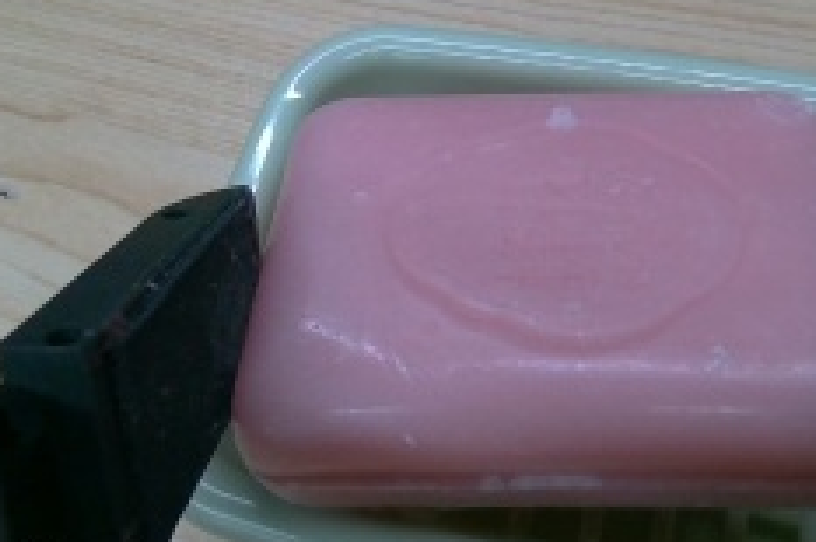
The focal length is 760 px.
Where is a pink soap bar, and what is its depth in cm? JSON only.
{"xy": [572, 319], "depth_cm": 7.6}
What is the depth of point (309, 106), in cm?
12.7
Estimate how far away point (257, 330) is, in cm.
8.1
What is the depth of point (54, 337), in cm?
6.3
